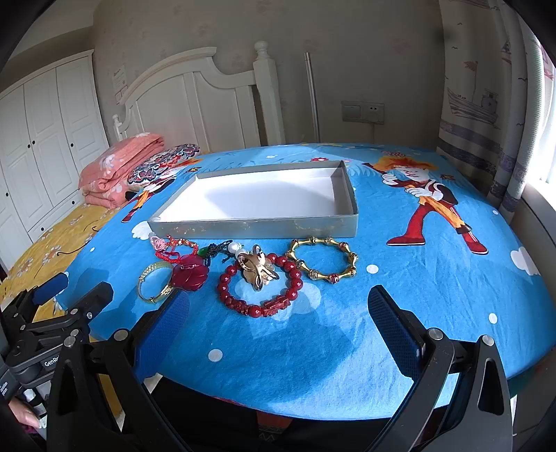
pixel (212, 122) z distance from camera: 38.5 inches.
pixel (414, 170) depth: 14.9 inches.
blue cartoon-print cloth (x, y): (399, 295)
pixel of the gold flower-shaped ornament: (258, 271)
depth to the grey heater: Grey heater not visible.
